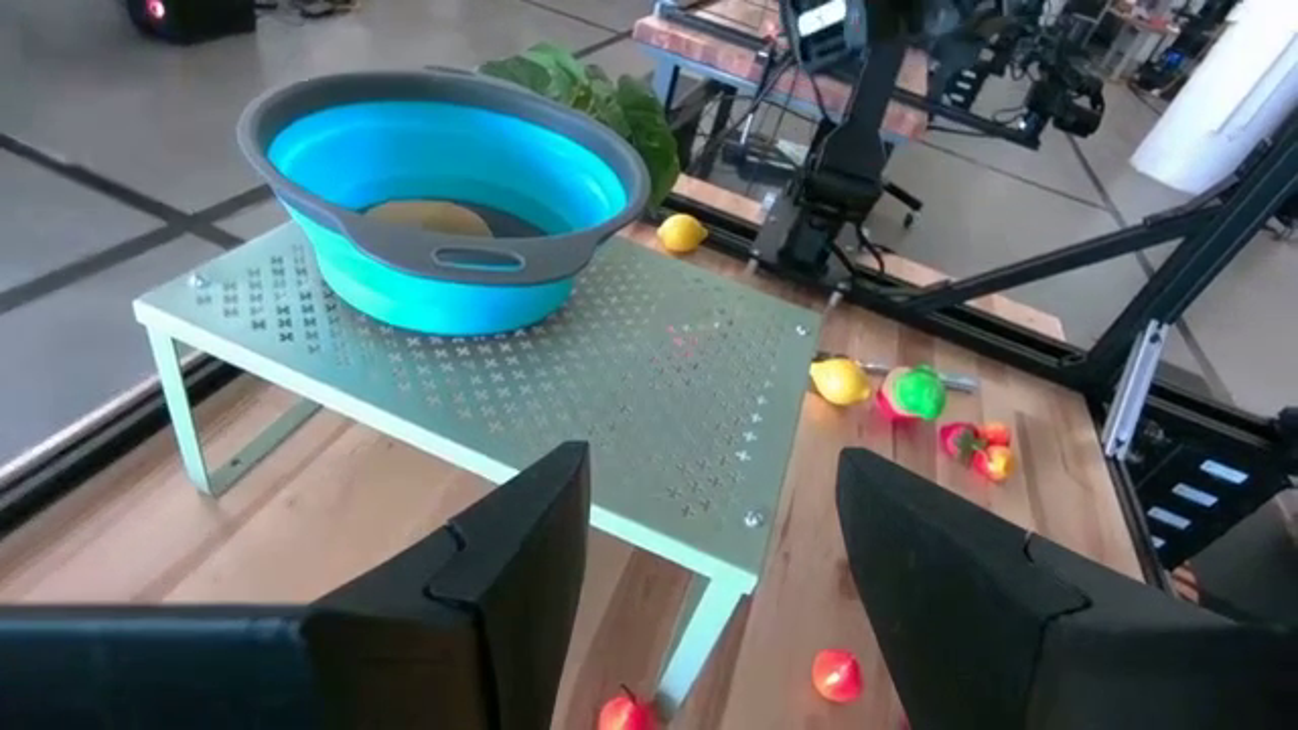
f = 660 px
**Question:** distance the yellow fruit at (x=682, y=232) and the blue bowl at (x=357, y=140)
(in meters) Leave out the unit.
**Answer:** 0.430

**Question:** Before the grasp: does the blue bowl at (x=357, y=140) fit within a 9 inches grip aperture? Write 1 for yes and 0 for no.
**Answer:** 1

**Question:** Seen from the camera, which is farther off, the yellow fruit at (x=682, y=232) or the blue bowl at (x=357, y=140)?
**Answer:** yellow fruit

